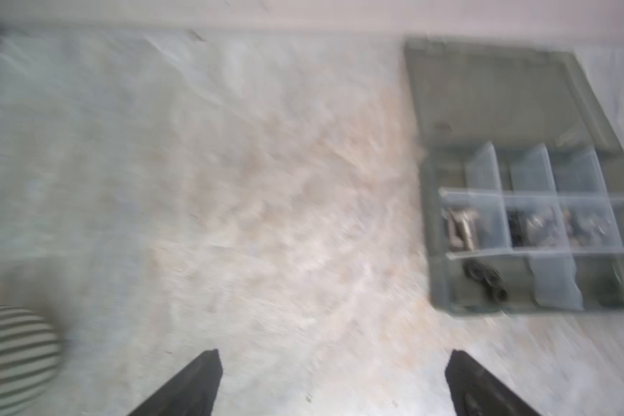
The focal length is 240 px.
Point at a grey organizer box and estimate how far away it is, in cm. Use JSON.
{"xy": [547, 161], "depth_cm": 30.6}
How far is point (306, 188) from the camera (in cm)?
32.5
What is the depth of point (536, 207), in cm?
32.7
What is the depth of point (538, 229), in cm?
32.5
